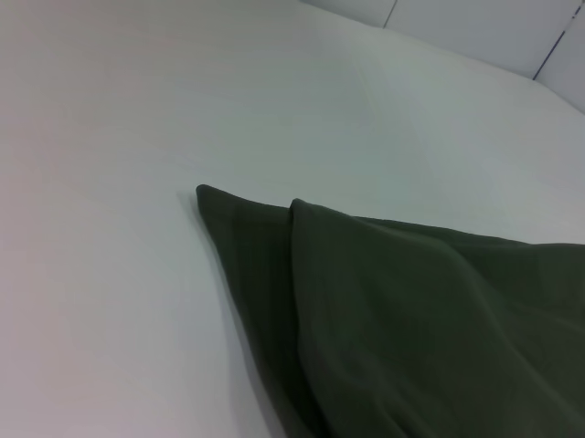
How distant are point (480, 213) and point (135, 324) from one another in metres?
0.327

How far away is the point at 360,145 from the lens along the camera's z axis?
491 millimetres

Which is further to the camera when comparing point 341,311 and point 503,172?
point 503,172

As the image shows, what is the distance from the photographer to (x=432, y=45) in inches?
39.77

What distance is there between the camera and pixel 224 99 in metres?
0.462

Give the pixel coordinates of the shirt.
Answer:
[411,319]

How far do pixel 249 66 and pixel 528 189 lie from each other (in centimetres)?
30.6

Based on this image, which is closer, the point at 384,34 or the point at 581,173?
the point at 581,173

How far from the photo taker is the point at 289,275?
0.290m

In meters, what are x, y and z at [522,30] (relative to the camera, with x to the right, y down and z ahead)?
(0.443, -0.363, 1.057)

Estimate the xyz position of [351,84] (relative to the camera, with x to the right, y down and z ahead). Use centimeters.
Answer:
(7.3, -15.7, 63.1)

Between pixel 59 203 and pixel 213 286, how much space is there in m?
0.088

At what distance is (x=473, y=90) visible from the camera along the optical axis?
0.843 metres

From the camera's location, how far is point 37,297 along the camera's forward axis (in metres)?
0.227

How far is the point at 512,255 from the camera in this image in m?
0.392

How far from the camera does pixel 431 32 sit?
99.8 centimetres

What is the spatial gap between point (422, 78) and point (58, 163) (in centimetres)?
59.1

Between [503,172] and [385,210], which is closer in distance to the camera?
[385,210]
